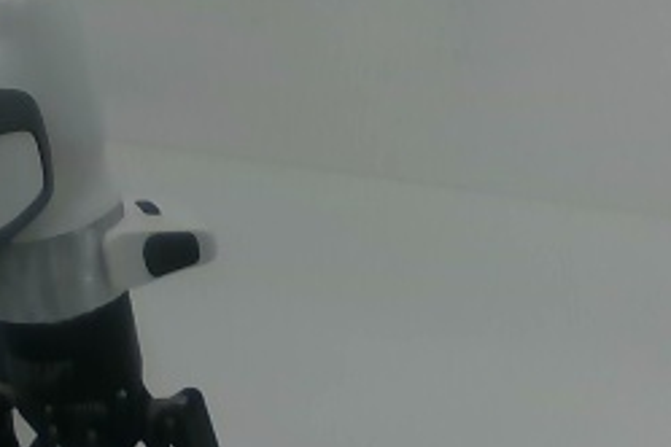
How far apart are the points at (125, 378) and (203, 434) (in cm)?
5.4
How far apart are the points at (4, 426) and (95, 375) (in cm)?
10.5
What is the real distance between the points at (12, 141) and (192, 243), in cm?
13.9
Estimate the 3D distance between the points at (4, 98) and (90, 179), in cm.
7.9
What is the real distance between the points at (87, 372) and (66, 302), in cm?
4.6
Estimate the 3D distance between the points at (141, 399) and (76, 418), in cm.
3.9
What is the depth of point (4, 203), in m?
0.779
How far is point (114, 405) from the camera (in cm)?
89.9
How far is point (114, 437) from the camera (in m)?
0.907
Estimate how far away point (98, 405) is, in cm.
90.4
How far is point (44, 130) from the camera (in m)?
0.815
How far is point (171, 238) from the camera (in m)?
0.872
